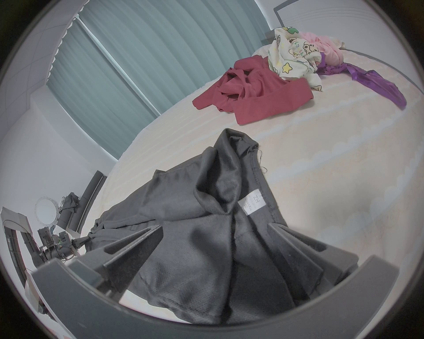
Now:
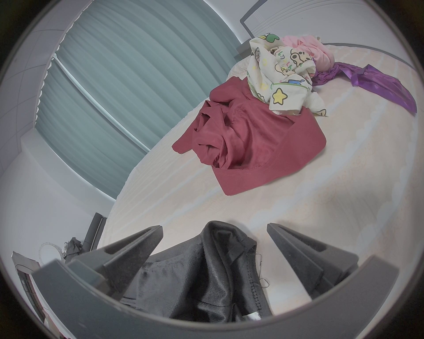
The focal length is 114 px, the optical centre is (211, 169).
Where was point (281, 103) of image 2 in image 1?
[287, 72]
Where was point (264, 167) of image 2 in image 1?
[268, 99]
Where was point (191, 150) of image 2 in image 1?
[210, 105]
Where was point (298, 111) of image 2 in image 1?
[298, 78]
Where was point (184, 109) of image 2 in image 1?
[202, 80]
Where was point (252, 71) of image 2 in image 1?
[272, 51]
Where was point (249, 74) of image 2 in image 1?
[270, 53]
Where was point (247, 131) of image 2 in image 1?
[261, 88]
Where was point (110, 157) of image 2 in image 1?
[119, 117]
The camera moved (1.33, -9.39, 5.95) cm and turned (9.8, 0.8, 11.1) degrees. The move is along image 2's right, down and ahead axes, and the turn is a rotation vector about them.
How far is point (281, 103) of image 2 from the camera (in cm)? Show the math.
Match in image 1: (287, 72)
Lens distortion: too large to triangulate
Depth by eye ~ 12.8 cm
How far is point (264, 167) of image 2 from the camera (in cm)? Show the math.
Match in image 1: (268, 99)
Lens distortion: too large to triangulate
Depth by eye ~ 10.8 cm
